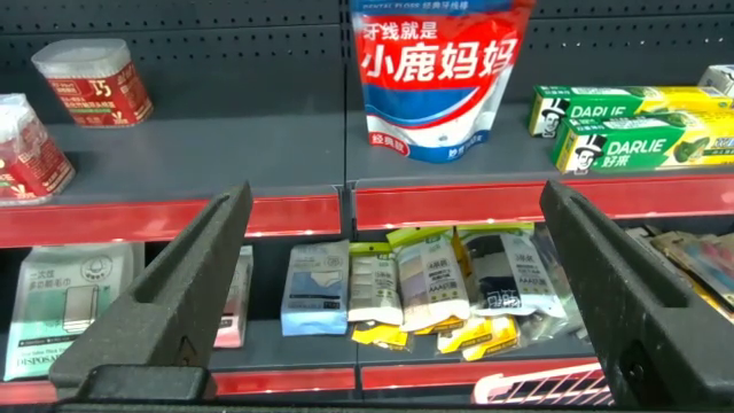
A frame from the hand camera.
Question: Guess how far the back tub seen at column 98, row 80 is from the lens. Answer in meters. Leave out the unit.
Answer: 0.407

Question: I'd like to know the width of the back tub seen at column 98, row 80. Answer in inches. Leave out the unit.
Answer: 3.5

